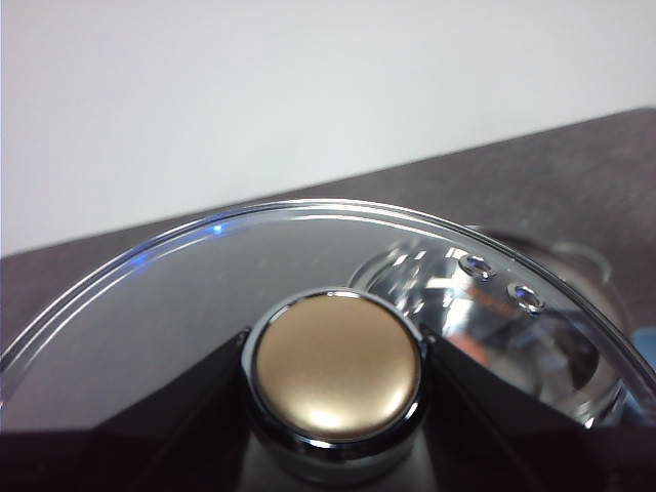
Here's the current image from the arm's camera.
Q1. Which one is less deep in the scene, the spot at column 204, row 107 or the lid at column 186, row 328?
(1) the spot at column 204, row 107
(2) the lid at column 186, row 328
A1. (2) the lid at column 186, row 328

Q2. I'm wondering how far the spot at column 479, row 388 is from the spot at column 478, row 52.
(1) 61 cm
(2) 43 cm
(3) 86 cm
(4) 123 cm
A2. (3) 86 cm

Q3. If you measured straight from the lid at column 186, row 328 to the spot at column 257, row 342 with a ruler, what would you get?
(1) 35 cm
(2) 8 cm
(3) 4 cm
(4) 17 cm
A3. (2) 8 cm

